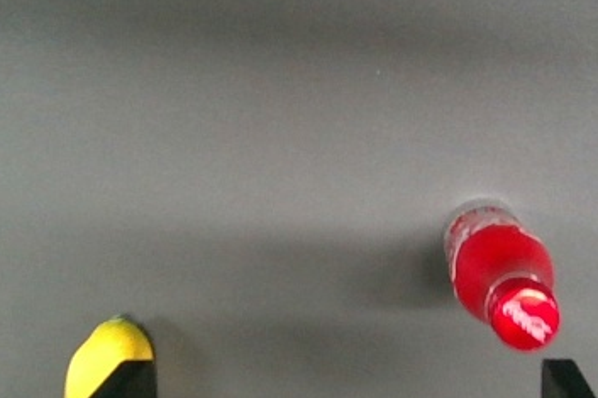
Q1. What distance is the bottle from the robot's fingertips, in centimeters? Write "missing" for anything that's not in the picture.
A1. 12.5 centimeters

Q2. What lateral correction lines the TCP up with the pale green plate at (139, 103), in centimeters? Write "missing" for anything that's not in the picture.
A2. missing

